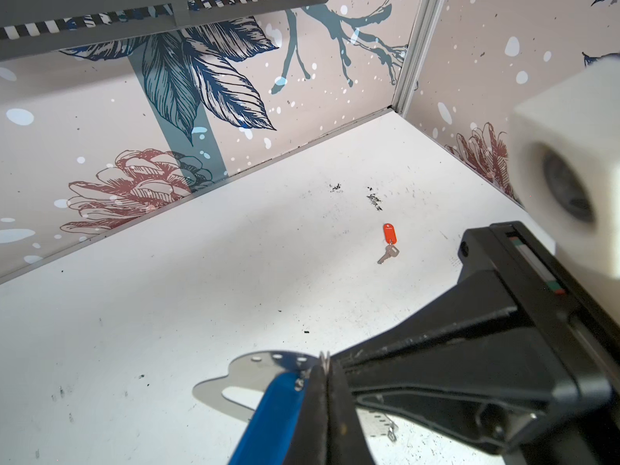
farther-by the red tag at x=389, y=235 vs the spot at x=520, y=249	16.7 inches
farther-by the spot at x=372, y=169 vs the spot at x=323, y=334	8.3 inches
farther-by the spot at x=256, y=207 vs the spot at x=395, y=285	3.4 inches
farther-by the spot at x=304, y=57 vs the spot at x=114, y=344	5.5 inches
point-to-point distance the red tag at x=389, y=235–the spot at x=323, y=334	9.2 inches
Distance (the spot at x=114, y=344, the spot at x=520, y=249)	20.1 inches
